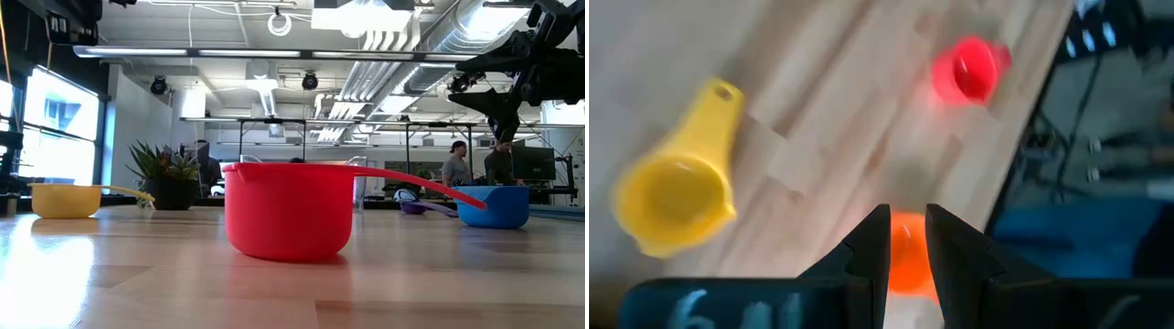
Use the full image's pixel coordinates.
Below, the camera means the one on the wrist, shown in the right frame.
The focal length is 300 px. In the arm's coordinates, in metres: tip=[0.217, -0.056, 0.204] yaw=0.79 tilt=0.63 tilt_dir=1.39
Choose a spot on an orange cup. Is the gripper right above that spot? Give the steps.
Orange cup: at (906, 266)
Spot straight below the gripper: (780, 185)
Error right in the image ~ 0.138 m
Error up in the image ~ -0.101 m
Image right, in the arm's axes = (cos(yaw), sin(yaw)) = (cos(0.79), sin(0.79)) = (0.704, 0.710)
Image up, in the arm's axes = (-sin(yaw), cos(yaw)) = (-0.710, 0.704)
Move = error right * image right + error up * image up = 0.138 * (0.704, 0.710) + (-0.101) * (-0.710, 0.704) = (0.169, 0.027) m
New position = tip + move = (0.217, -0.056) + (0.169, 0.027) = (0.386, -0.029) m
Distance to move = sqrt(0.169**2 + 0.027**2) = 0.171 m
Lined up (within 0.02 m)? 0.171 >= 0.02, so no
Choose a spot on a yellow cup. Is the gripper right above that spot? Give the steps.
Yellow cup: at (676, 186)
Spot straight below the gripper: (780, 185)
Error right in the image ~ -0.088 m
Error up in the image ~ 0.003 m
Image right, in the arm's axes = (cos(yaw), sin(yaw)) = (cos(0.79), sin(0.79)) = (0.704, 0.710)
Image up, in the arm's axes = (-sin(yaw), cos(yaw)) = (-0.710, 0.704)
Move = error right * image right + error up * image up = -0.088 * (0.704, 0.710) + 0.003 * (-0.710, 0.704) = (-0.064, -0.060) m
New position = tip + move = (0.217, -0.056) + (-0.064, -0.060) = (0.153, -0.116) m
Distance to move = sqrt((-0.064)**2 + (-0.060)**2) = 0.088 m
Lined up (within 0.02 m)? 0.088 >= 0.02, so no
